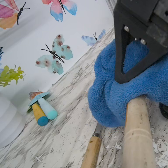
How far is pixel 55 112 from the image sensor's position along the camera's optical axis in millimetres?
420

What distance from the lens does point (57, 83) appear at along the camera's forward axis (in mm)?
595

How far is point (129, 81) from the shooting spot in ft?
0.505

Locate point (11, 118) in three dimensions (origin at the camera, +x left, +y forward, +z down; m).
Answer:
(0.174, 0.463, 0.087)

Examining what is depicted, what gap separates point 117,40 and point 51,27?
0.526 meters

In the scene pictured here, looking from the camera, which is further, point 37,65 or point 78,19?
point 78,19

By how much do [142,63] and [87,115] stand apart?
0.236 metres

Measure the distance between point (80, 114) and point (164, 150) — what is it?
0.223m

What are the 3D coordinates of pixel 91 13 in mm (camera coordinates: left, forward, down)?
(-44, 704, -295)

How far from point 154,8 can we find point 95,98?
12.0 cm

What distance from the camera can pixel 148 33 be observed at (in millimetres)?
106

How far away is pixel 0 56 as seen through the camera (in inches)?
22.42

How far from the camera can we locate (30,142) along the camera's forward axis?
414mm

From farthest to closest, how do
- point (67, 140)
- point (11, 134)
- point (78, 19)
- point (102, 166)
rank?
1. point (78, 19)
2. point (11, 134)
3. point (67, 140)
4. point (102, 166)

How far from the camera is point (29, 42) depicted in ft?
1.979

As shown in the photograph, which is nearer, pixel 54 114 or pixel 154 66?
pixel 154 66

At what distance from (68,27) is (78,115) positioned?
40.9 centimetres

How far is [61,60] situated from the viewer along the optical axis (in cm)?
65.7

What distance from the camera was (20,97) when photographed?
598 millimetres

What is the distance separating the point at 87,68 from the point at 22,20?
0.251 metres

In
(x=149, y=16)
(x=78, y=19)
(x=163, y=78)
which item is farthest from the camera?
(x=78, y=19)

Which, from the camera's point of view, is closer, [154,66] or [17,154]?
[154,66]

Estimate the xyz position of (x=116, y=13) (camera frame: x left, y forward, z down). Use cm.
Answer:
(-3.0, 13.6, -6.0)
